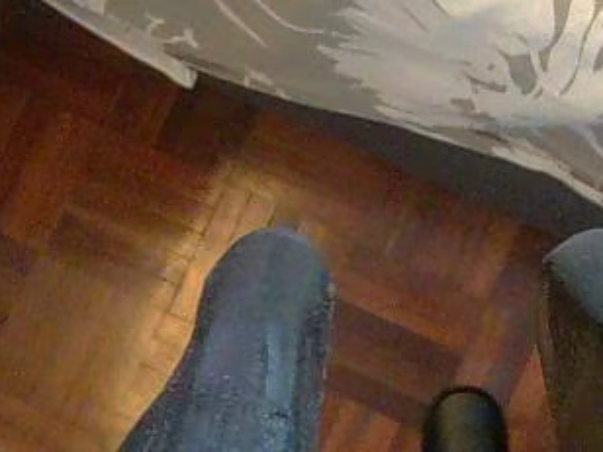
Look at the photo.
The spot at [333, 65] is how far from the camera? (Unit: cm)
I'd say 37.4 cm.
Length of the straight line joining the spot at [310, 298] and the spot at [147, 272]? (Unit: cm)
Roughly 66.0 cm.
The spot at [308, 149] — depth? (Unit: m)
Somewhere near 0.717 m.
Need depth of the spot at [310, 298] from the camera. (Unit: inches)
Close to 3.5 in.
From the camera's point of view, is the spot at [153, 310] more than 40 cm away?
yes
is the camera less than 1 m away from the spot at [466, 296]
yes
